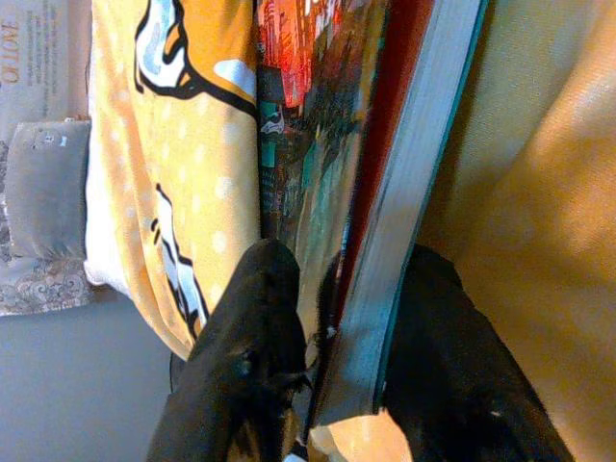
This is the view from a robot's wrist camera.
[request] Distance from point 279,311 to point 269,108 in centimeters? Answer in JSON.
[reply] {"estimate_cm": 13.6}
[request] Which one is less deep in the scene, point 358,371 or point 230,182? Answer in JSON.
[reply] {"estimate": "point 358,371"}
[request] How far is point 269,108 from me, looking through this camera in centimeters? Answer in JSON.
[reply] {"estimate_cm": 18.3}
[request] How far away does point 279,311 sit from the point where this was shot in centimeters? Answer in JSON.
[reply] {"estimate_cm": 6.8}
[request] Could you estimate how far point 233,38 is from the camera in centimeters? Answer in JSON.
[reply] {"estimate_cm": 19.3}
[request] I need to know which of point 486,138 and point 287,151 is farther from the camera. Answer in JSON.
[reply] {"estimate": "point 287,151"}
